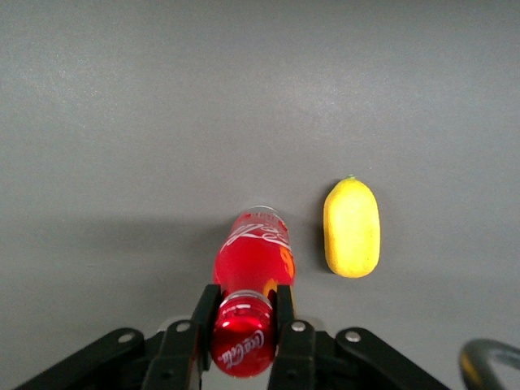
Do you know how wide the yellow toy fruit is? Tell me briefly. Best guess: 45mm.
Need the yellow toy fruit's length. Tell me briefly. Around 86mm, longest side.
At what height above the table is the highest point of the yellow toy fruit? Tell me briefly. It reaches 45mm.
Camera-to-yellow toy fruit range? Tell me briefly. The yellow toy fruit sits about 258mm away.
